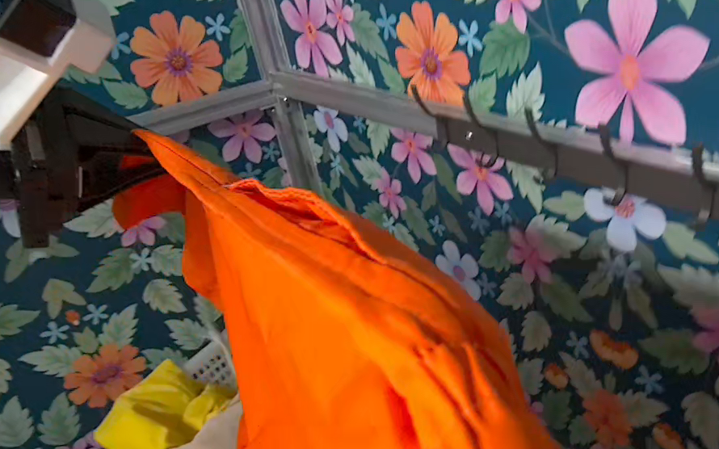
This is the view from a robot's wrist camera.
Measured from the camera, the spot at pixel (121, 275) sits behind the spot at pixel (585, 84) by 42.6 centimeters.
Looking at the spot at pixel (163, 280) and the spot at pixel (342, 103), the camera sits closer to the spot at pixel (342, 103).
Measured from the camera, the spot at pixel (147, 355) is 94.4 centimeters away.
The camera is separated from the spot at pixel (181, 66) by 87.4 centimeters.
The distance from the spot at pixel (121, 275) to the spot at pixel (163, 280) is 5.8 centimeters.
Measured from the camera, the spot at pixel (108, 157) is 41.5 centimeters away.
